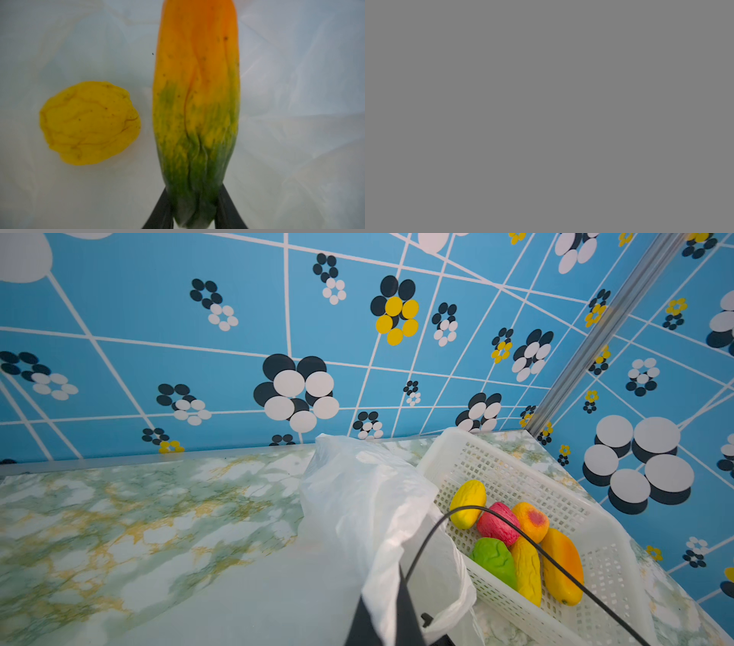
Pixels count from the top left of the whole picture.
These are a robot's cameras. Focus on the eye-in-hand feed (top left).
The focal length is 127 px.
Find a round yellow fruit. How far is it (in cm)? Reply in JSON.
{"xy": [89, 122], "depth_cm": 10.3}
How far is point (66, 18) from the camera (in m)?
0.163
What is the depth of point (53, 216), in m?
0.123
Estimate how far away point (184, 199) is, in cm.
6.4
